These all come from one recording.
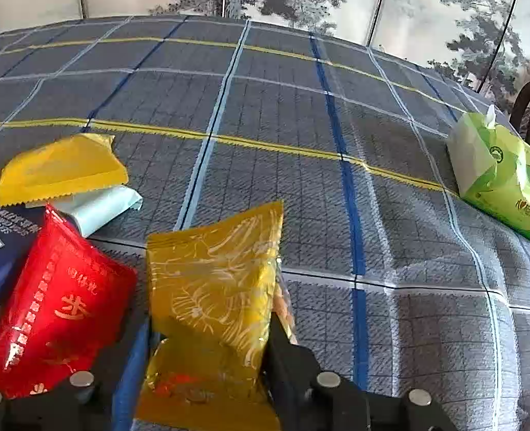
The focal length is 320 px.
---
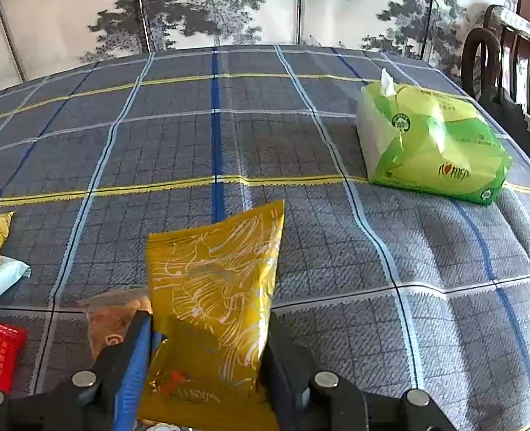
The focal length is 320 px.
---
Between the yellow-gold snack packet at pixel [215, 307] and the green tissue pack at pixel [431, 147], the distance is 20.5 cm.
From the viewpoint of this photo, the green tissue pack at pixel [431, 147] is 21.7 cm away.
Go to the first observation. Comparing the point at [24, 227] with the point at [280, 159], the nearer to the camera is the point at [24, 227].
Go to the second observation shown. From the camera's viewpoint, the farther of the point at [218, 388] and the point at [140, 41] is the point at [140, 41].
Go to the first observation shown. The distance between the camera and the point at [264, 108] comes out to 27.4 cm.
